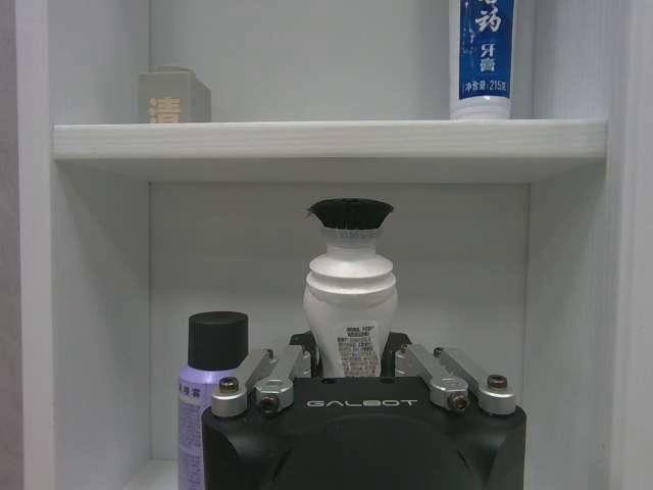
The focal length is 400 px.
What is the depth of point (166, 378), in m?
0.294
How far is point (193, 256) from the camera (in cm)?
28.8
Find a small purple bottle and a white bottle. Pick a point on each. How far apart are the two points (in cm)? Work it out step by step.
Small purple bottle: at (216, 332), depth ≈ 21.5 cm
White bottle: at (482, 33), depth ≈ 21.1 cm
Gap in the image plane ≈ 21.2 cm
Depth gap = 21.5 - 21.1 = 0.4 cm
Distance = √(gap in the image plane² + depth gap²) = √(21.2² + 0.4²) = 21.2 cm
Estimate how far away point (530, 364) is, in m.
0.259
